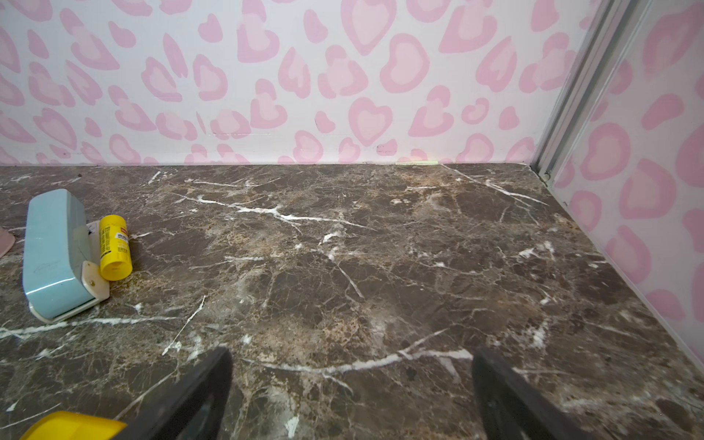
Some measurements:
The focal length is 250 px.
Query: How much do the fingers need to go left or right to get in line with the blue-grey stapler? Answer in millimeters. A rough figure will do. Answer in JSON. Use signs: + is left.
Result: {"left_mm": 255}
Query: how far is the blue-grey stapler in front of gripper along the direction its pointing
Answer in millimeters. A rough figure will do. Answer in JSON.
Result: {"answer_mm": 107}
Query: The gripper needs to line up with the yellow glue stick; what side-to-side move does that take? Answer in millimeters. A rough figure will do. Answer in JSON. Count left as positive.
Result: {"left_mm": 248}
Query: Along the approach direction, how far must the gripper still advance to reach the yellow glue stick? Answer in millimeters. A rough figure will do. Answer in JSON.
Result: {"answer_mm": 149}
